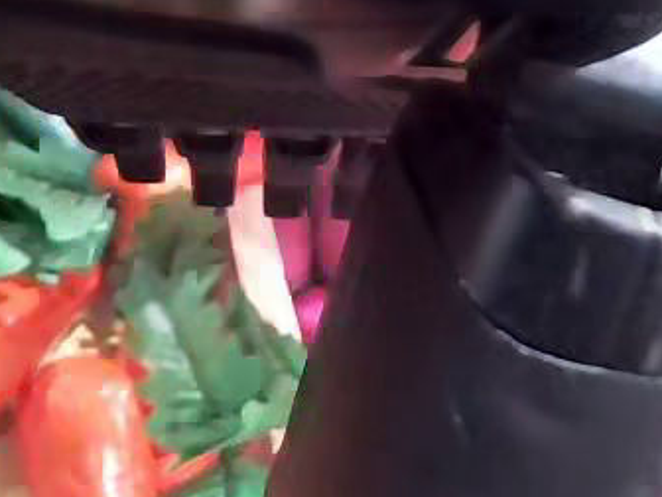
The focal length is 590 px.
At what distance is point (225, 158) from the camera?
0.383 feet

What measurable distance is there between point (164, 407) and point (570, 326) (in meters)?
0.186

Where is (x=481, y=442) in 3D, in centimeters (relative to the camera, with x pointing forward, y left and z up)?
(5.3, -1.3, -1.7)

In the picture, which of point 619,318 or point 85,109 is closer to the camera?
point 619,318

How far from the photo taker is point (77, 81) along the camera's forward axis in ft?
0.212

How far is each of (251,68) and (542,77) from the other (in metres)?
0.027

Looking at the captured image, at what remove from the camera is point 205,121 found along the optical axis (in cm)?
7.8

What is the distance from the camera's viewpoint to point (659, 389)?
1.97 inches

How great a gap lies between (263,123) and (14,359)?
0.465ft

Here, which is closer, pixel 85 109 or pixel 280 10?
pixel 280 10

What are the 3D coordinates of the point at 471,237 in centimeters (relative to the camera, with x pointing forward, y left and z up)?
(5.0, -1.2, 0.1)

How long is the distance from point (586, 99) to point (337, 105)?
0.028m

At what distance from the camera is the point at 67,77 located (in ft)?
0.207

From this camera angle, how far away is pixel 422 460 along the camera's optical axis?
0.056 meters

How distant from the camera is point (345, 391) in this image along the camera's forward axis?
2.49 inches

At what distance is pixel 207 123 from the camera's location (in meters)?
0.079

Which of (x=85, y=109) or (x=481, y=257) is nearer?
(x=481, y=257)

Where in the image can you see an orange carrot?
[97, 496]
